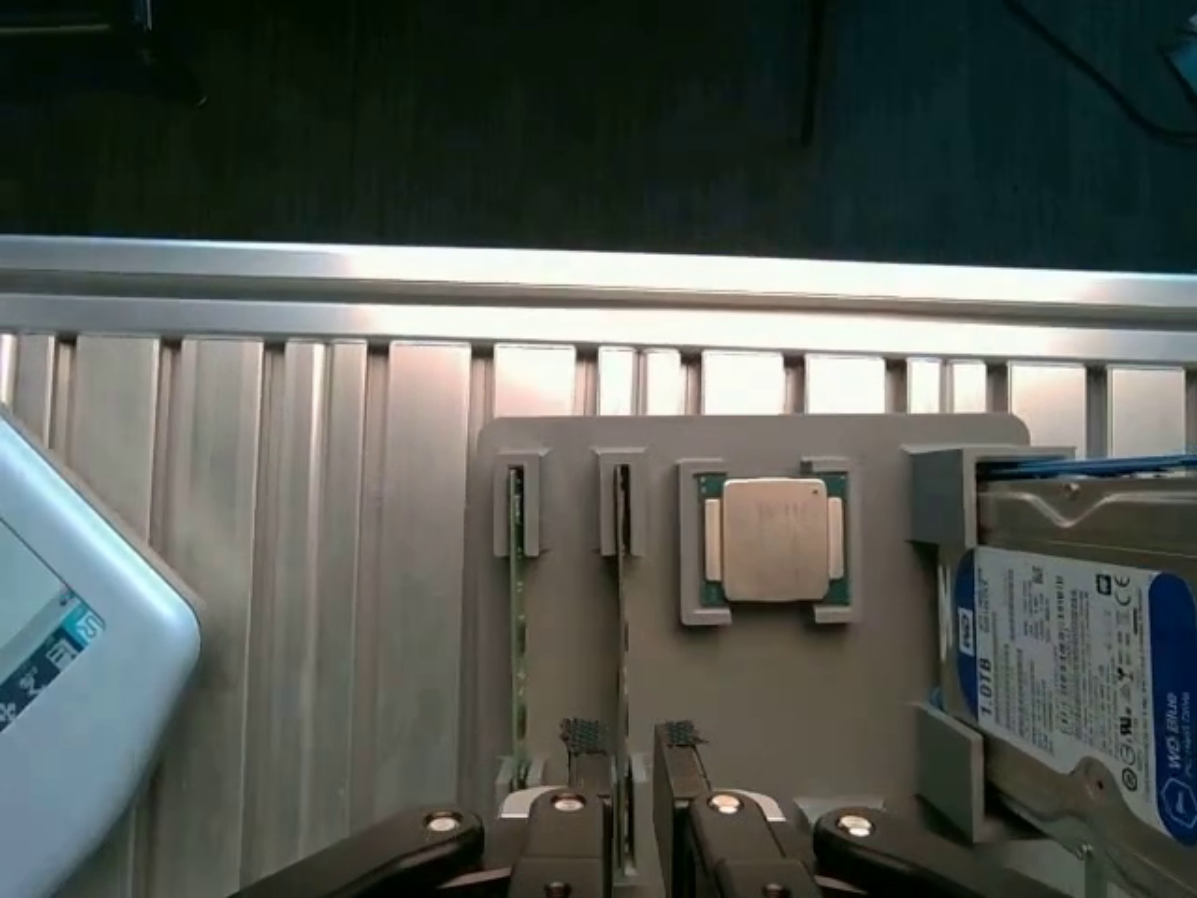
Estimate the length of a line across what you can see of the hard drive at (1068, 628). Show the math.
True span: about 10.0 cm
Endpoints: (1068, 474), (1068, 846)
Apparent span = 846 - 474 = 372 px
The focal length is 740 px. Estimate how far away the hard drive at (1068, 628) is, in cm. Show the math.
Depth = focal length * true span / apparent span = 740 * 10.0 / 372 = 19.9 cm
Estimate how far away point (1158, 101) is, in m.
1.208
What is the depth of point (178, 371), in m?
0.282
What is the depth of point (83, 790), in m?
0.234
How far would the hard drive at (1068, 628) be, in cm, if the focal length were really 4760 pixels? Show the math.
Depth = focal length * true span / apparent span = 4760 * 10.0 / 372 = 128.0 cm
